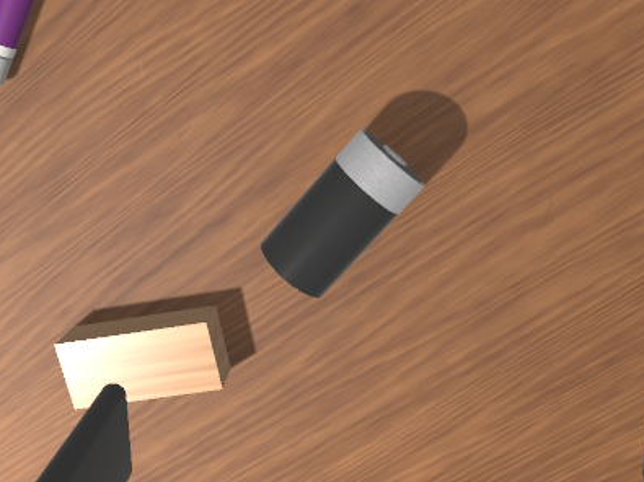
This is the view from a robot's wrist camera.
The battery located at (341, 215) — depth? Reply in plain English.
Looks like 22.3 centimeters.
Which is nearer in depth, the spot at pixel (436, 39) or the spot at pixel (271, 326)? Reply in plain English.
The spot at pixel (436, 39) is nearer.
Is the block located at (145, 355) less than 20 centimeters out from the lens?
No.
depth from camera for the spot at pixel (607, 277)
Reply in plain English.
Maybe 25.9 centimeters.
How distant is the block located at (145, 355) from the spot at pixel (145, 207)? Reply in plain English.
Around 6.3 centimeters, point to point.
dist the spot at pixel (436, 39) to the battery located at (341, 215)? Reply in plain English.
I'd say 7.9 centimeters.
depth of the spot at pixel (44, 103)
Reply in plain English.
It's 25.0 centimeters away.
